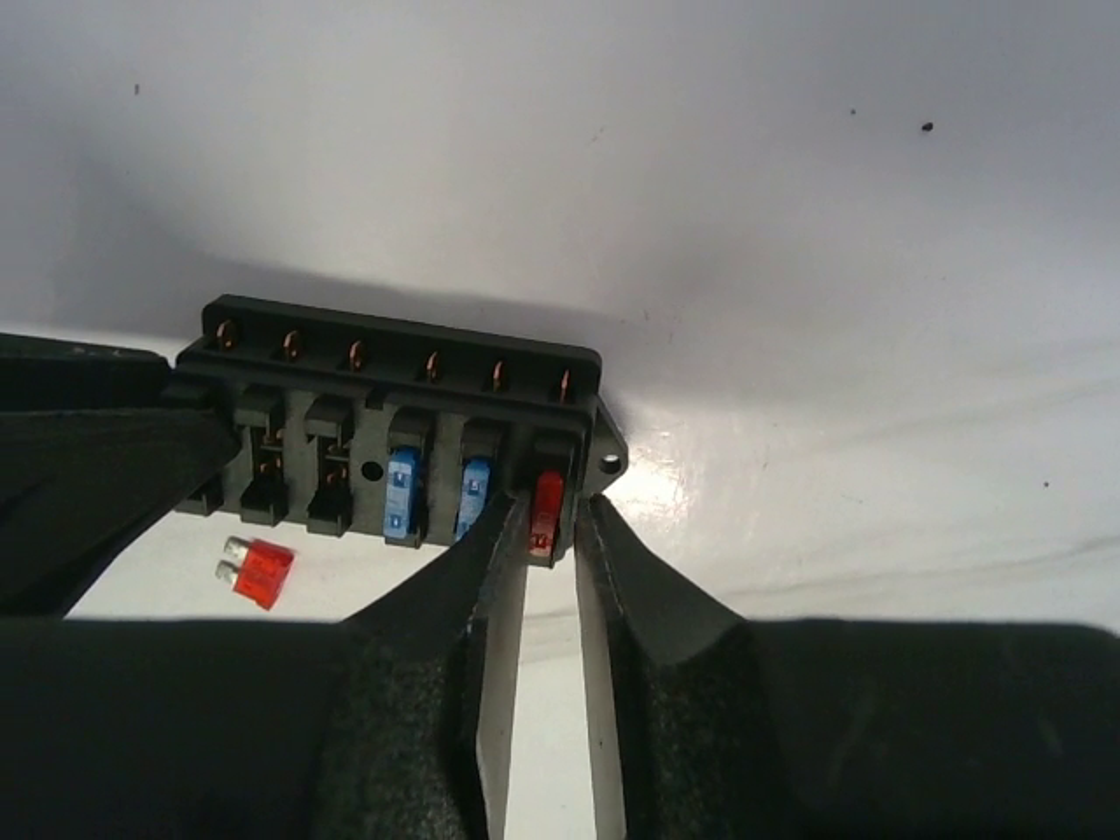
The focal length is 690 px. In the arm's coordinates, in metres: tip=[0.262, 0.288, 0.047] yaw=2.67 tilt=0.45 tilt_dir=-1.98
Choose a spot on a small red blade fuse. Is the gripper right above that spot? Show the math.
Small red blade fuse: at (548, 503)
Going straight down, the gripper lands at: (539, 506)
Gap right in the picture ≈ 0.002 m
Gap up in the picture ≈ 0.000 m
Picture right, in the arm's axes = (cos(yaw), sin(yaw)) = (cos(2.67), sin(2.67)) = (-0.891, 0.454)
Picture up, in the arm's axes = (-sin(yaw), cos(yaw)) = (-0.454, -0.891)
Move = gap right × picture right + gap up × picture up = 0.002 × (-0.891, 0.454) + 0.000 × (-0.454, -0.891) = (-0.002, 0.001) m
Target = tip + move = (0.262, 0.288) + (-0.002, 0.001) = (0.260, 0.289) m
Distance to move = √((-0.002)² + 0.001²) = 0.002 m
Lined up (within 0.02 m)? 0.002 < 0.02, so yes
